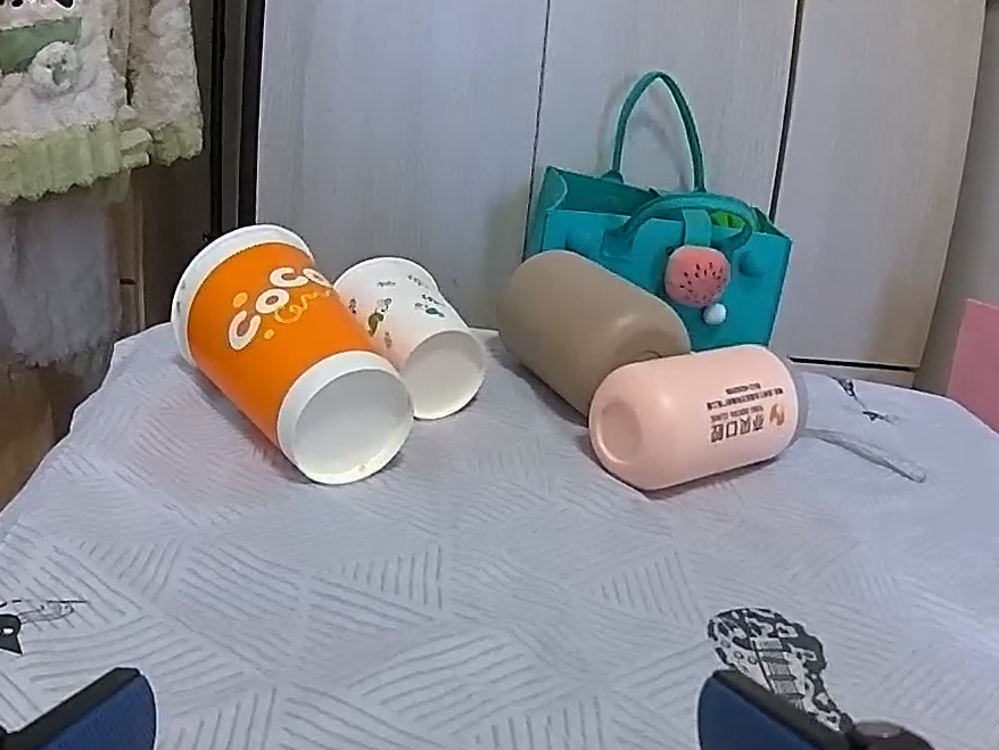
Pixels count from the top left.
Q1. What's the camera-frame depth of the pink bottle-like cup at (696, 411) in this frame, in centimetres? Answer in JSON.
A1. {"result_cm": 36.8}

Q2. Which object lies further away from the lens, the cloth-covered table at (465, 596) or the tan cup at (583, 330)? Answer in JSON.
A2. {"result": "tan cup"}

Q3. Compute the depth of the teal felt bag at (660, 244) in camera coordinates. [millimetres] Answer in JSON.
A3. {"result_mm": 864}

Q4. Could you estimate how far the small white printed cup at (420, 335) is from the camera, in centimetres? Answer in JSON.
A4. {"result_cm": 41.6}

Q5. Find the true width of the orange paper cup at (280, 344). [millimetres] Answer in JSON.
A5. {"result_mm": 70}

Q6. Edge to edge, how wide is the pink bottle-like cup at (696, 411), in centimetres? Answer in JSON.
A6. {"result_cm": 5.8}

